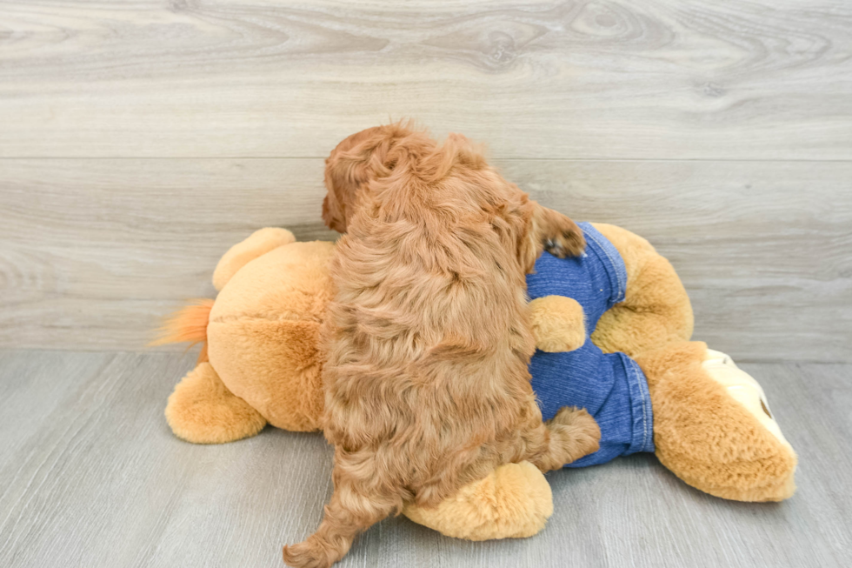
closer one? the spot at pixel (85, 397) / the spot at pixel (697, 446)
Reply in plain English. It looks like the spot at pixel (697, 446) is nearer.
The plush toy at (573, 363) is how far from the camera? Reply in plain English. 591 millimetres.
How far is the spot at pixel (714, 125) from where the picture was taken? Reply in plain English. Depth: 657 millimetres.
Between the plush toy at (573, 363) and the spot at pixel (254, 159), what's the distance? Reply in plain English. Just about 349 millimetres.
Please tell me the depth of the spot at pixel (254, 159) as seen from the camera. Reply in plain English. That's 692 millimetres.
